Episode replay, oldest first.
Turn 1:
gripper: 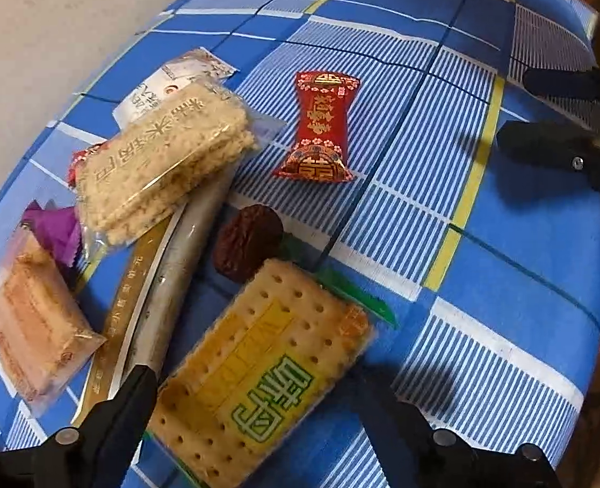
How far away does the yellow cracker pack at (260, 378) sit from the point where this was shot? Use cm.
10.6 cm
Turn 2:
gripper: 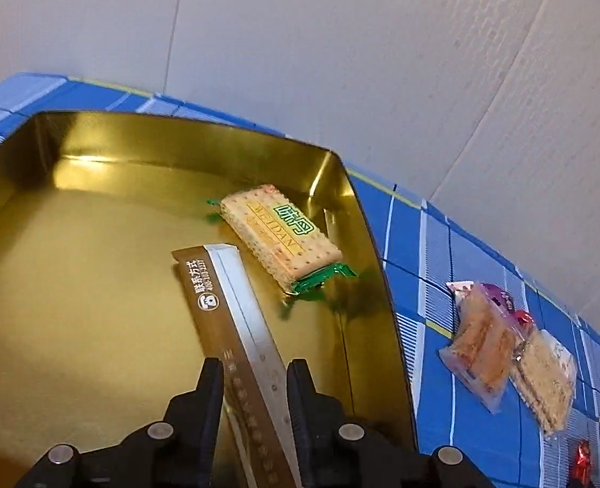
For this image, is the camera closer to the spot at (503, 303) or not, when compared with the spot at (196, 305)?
no
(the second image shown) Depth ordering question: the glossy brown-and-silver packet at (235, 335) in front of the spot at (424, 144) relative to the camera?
yes
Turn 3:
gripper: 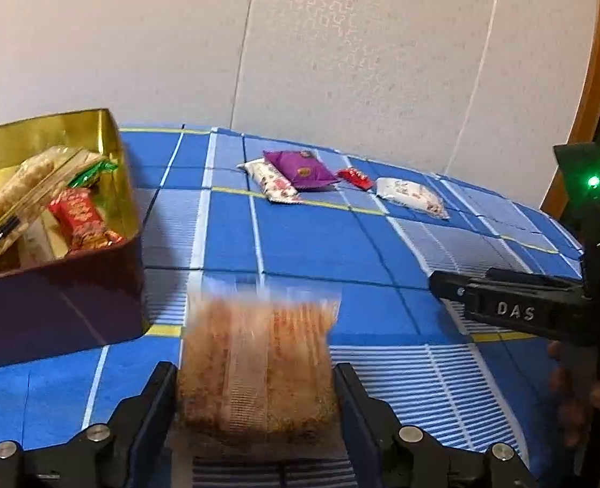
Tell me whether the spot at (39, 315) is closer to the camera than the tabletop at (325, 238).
yes
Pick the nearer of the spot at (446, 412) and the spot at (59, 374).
the spot at (59, 374)
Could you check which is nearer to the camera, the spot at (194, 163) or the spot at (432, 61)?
the spot at (194, 163)
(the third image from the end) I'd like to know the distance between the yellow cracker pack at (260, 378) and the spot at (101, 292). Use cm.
10.5 cm
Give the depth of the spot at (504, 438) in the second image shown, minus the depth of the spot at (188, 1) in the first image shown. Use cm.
-8.5 cm
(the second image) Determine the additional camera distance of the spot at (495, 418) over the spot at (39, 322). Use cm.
6.2 cm
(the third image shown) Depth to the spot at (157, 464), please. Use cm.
9.3 cm
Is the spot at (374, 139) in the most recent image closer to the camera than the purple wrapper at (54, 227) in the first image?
no
